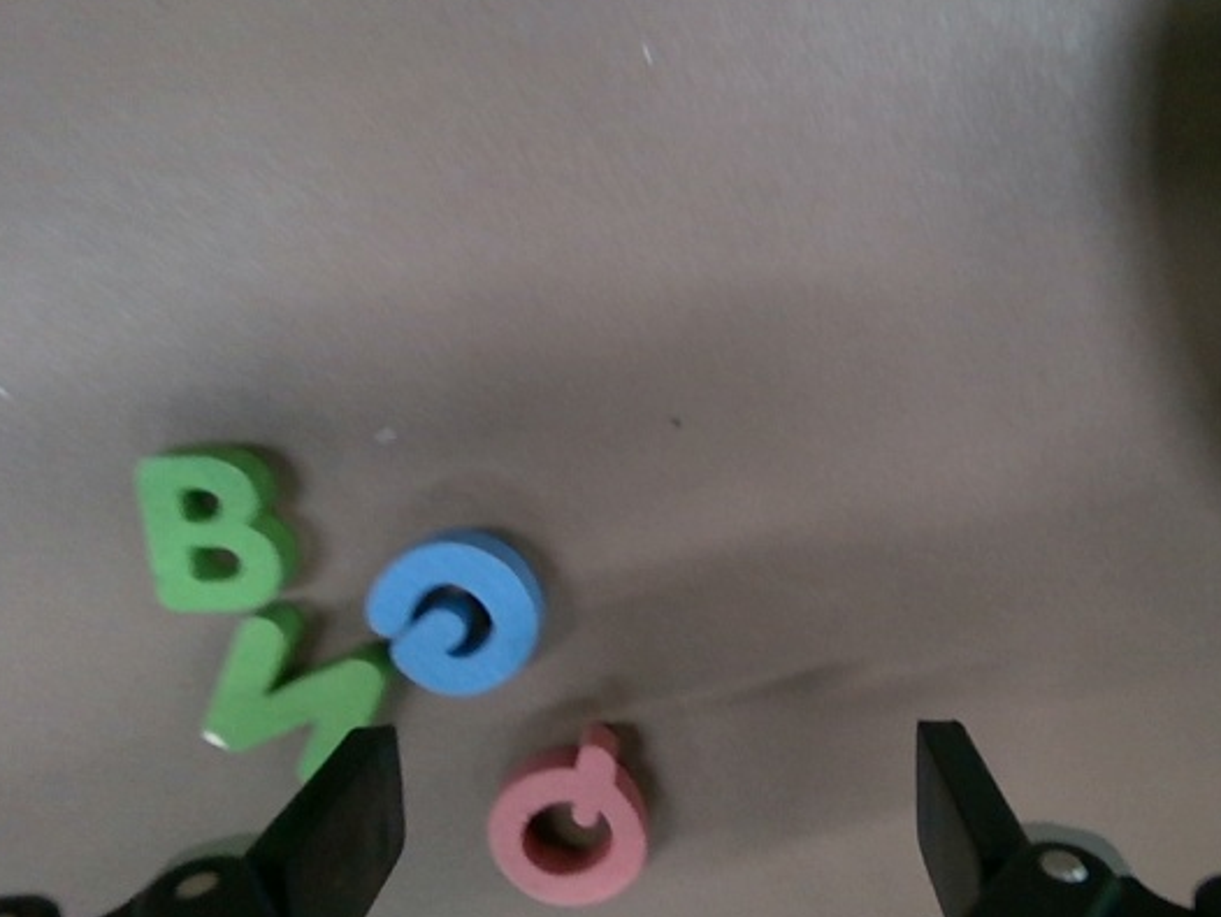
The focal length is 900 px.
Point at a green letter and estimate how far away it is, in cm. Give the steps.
Location: (226, 556)
Edges: (204, 452), (233, 612)
Apparent span = √((233 - 204)² + (612 - 452)²) = 163 px
True span ≈ 3.2 cm
Depth = focal length · true span / apparent span = 900 · 3.2 / 163 = 17.7 cm
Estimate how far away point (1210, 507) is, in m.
0.171
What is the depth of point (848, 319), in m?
0.165
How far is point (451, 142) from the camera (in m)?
0.159
